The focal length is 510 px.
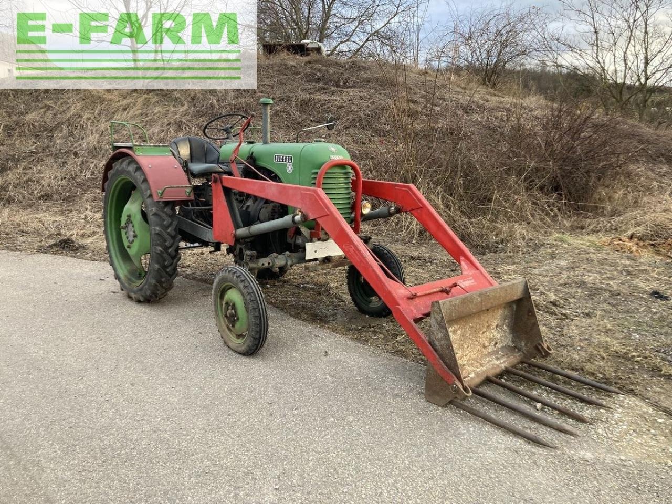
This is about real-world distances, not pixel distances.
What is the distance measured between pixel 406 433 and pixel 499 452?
418 mm

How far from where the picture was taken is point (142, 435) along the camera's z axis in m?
2.41

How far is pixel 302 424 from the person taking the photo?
2494 millimetres

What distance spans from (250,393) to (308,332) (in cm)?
95

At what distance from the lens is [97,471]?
2.15 metres

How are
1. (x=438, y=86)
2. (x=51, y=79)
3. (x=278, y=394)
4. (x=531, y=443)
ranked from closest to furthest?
(x=531, y=443) → (x=278, y=394) → (x=438, y=86) → (x=51, y=79)

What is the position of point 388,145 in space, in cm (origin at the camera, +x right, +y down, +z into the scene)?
(80, -163, 772)

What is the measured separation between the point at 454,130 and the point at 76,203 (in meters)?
6.47

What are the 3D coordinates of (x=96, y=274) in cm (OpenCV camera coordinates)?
(-249, 23, 526)

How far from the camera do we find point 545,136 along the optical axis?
7148 millimetres

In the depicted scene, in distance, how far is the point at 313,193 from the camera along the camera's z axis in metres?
3.07

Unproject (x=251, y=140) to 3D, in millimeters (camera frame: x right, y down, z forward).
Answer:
(-738, -967, 4414)

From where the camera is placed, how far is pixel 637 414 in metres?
2.55

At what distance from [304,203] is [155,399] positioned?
55.3 inches

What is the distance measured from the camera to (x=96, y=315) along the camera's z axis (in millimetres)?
4035

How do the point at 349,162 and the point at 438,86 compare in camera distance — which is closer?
the point at 349,162

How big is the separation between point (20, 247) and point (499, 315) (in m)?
6.13

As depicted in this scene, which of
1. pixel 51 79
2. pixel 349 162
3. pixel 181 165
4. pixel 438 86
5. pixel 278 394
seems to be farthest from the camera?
pixel 51 79

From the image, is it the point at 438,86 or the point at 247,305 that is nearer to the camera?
the point at 247,305

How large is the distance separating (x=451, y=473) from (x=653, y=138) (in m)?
11.2

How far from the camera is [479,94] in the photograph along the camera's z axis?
10969mm

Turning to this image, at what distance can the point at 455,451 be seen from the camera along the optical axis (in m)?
2.28

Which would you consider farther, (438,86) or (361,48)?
(361,48)
